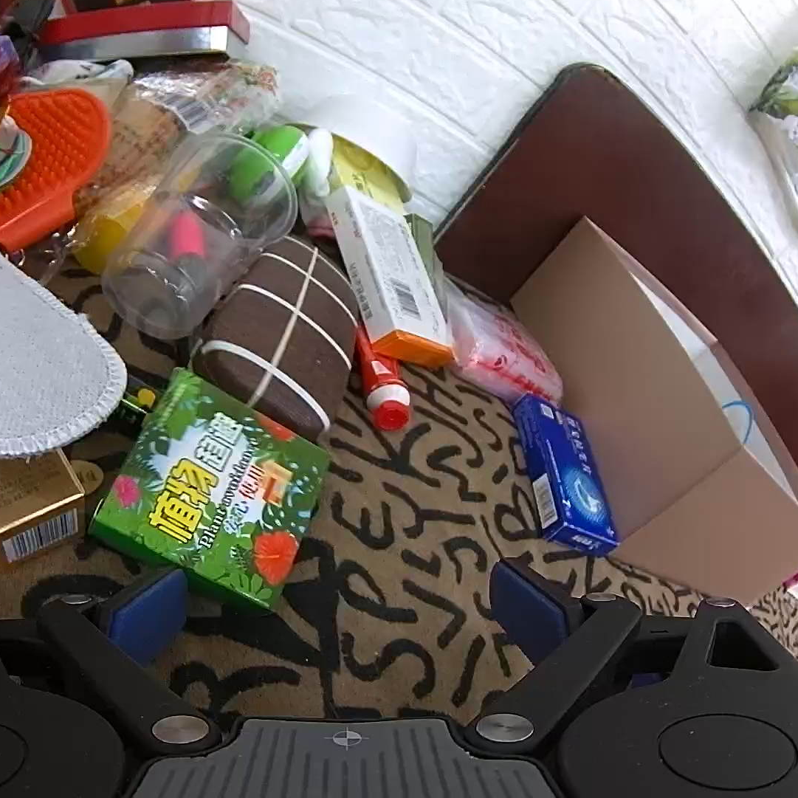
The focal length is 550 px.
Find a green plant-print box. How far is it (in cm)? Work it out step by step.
Location: (215, 490)
Edges: (133, 449), (300, 541)
Size in pixels = √((300 - 133)² + (541 - 449)²) = 191 px
Real size ≈ 5.8 cm
Distance from the camera = focal length × real size / size in pixels = 550 × 5.8 / 191 = 16.7 cm
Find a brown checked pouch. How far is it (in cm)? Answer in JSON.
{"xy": [277, 347], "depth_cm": 19.9}
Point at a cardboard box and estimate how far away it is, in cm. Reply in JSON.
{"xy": [711, 514], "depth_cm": 29.5}
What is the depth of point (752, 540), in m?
0.32
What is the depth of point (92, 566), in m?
0.15
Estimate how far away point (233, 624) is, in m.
0.17
